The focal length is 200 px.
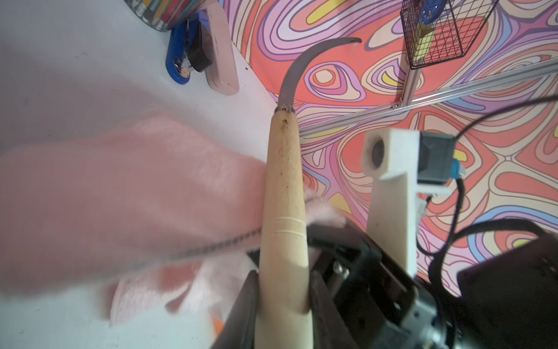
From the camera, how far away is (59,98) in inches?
6.56

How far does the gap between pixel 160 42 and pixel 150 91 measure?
0.08m

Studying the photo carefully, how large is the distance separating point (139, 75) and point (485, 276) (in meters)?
0.37

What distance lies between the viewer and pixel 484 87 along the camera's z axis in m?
0.68

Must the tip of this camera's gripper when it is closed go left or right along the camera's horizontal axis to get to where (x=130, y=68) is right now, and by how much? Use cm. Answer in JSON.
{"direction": "left", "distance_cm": 17.6}

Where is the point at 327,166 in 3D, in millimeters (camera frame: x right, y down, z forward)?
(206, -21, 849)

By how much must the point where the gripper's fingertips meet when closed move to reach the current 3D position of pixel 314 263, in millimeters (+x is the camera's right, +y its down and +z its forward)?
(24, 10, 41)

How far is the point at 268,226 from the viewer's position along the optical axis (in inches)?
3.98

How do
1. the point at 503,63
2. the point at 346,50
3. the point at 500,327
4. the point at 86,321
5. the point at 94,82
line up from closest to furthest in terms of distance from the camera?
the point at 500,327 → the point at 86,321 → the point at 94,82 → the point at 346,50 → the point at 503,63

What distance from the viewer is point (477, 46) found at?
573 millimetres

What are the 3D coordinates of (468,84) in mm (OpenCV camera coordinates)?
(676, -292, 697)

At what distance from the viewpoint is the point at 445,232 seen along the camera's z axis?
2.067 ft

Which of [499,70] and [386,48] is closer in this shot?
[386,48]

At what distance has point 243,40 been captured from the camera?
0.50 metres

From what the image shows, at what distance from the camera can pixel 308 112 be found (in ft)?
2.64

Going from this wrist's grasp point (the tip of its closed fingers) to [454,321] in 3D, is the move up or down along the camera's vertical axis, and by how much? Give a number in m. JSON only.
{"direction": "down", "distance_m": 0.048}

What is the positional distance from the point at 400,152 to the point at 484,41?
2.481ft

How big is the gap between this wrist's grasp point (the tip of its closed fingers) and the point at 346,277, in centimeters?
4.9

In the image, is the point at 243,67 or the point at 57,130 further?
the point at 243,67

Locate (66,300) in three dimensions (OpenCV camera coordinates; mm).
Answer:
(-167, 95, 152)

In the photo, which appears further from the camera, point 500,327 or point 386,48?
point 386,48

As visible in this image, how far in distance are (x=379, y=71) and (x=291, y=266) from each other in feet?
2.40

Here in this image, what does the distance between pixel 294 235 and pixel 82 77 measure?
0.793 ft

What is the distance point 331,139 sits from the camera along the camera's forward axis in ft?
2.86

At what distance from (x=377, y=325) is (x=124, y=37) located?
34.5 centimetres

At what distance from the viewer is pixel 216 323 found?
281 millimetres

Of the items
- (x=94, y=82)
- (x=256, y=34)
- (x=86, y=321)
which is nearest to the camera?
(x=86, y=321)
